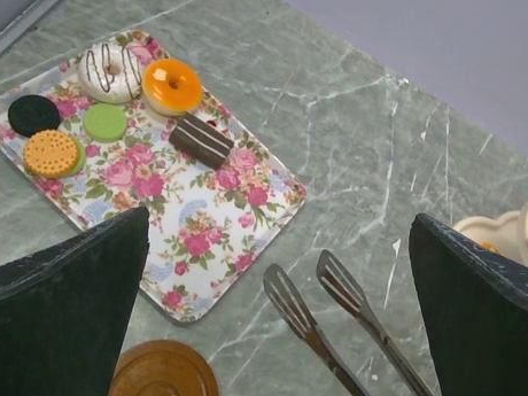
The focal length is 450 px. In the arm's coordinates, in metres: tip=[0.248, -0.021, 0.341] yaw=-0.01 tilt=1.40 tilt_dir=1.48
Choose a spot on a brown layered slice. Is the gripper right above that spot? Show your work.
Brown layered slice: pixel (194, 137)
Where the gripper would land: (139, 340)
Error right in the picture ≈ 0.019 m
Error up in the picture ≈ 0.211 m
Picture right, in the arm's axes = (cos(yaw), sin(yaw)) = (cos(-0.01), sin(-0.01)) = (1.000, -0.010)
Picture up, in the arm's axes = (-sin(yaw), cos(yaw)) = (0.010, 1.000)
Move = error right · picture right + error up · picture up = 0.019 · (1.000, -0.010) + 0.211 · (0.010, 1.000) = (0.021, 0.211) m
New position = tip + move = (0.248, -0.021) + (0.021, 0.211) = (0.269, 0.190) m
Distance to move = √(0.021² + 0.211²) = 0.212 m
Lined up (within 0.02 m)? 0.212 ≥ 0.02, so no
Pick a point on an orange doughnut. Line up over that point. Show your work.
Orange doughnut: pixel (171, 85)
Where the gripper would land: (139, 340)
Error right in the picture ≈ -0.016 m (measured in the arm's xy plane; from this camera angle, the point appears right of the landing spot)
Error up in the picture ≈ 0.275 m
Picture right, in the arm's axes = (cos(yaw), sin(yaw)) = (cos(-0.01), sin(-0.01)) = (1.000, -0.010)
Picture up, in the arm's axes = (-sin(yaw), cos(yaw)) = (0.010, 1.000)
Move = error right · picture right + error up · picture up = -0.016 · (1.000, -0.010) + 0.275 · (0.010, 1.000) = (-0.013, 0.275) m
New position = tip + move = (0.248, -0.021) + (-0.013, 0.275) = (0.235, 0.254) m
Distance to move = √((-0.013)² + 0.275²) = 0.275 m
Lined up before the move (within 0.02 m)? 0.275 ≥ 0.02, so no
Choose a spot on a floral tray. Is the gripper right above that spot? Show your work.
Floral tray: pixel (214, 219)
Where the gripper would land: (139, 340)
Error right in the picture ≈ 0.057 m
Error up in the picture ≈ 0.131 m
Picture right, in the arm's axes = (cos(yaw), sin(yaw)) = (cos(-0.01), sin(-0.01)) = (1.000, -0.010)
Picture up, in the arm's axes = (-sin(yaw), cos(yaw)) = (0.010, 1.000)
Move = error right · picture right + error up · picture up = 0.057 · (1.000, -0.010) + 0.131 · (0.010, 1.000) = (0.058, 0.130) m
New position = tip + move = (0.248, -0.021) + (0.058, 0.130) = (0.306, 0.109) m
Distance to move = √(0.058² + 0.130²) = 0.142 m
Lined up (within 0.02 m)? 0.142 ≥ 0.02, so no
